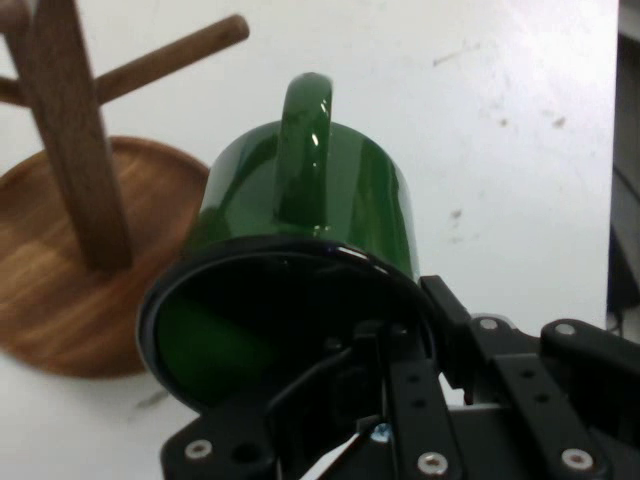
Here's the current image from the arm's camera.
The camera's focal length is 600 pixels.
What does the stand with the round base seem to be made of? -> It seems to be made of brown wood.
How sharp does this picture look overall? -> A bit soft and blurry
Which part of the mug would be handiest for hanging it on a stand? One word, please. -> Handle
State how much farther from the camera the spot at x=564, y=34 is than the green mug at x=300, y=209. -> 37.2 centimeters
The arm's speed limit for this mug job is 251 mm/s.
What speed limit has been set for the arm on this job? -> 251 mm/s
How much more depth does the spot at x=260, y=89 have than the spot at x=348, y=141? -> 22.5 centimeters
